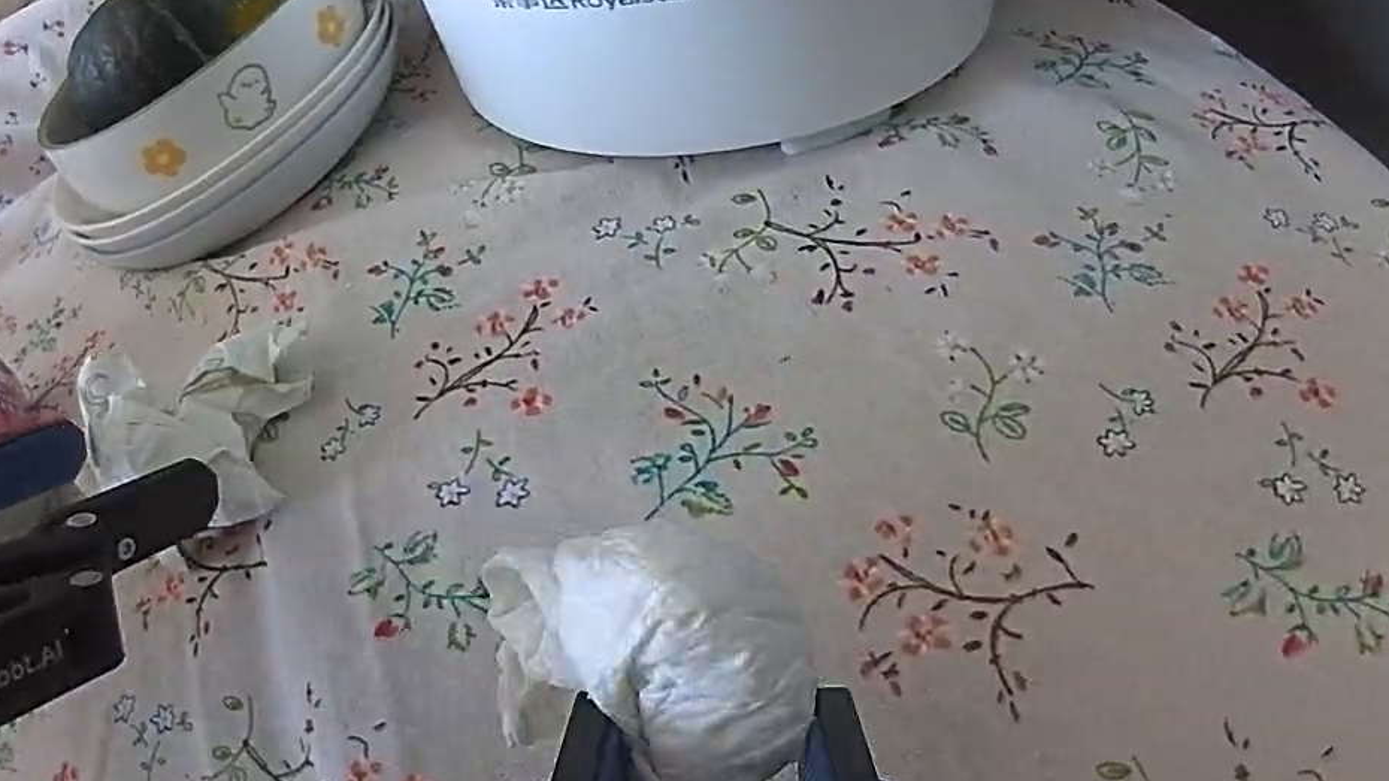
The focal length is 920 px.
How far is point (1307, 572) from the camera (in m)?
0.185
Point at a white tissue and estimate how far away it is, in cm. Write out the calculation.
Location: (680, 630)
Edges: (504, 718), (815, 675)
Span in the image = √((815 - 504)² + (718 - 675)²) = 314 px
Real span ≈ 4.3 cm
Depth = focal length · real span / span in the image = 920 · 4.3 / 314 = 12.6 cm
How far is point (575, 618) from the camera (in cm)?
11.7
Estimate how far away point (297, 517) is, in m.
0.248
